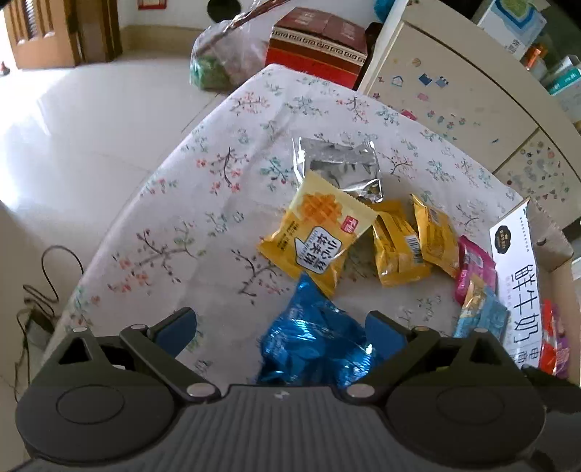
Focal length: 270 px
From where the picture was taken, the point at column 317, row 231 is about 21.0 cm away.
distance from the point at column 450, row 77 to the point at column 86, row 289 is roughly 48.9 cm
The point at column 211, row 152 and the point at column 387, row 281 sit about 20.1 cm from each other.
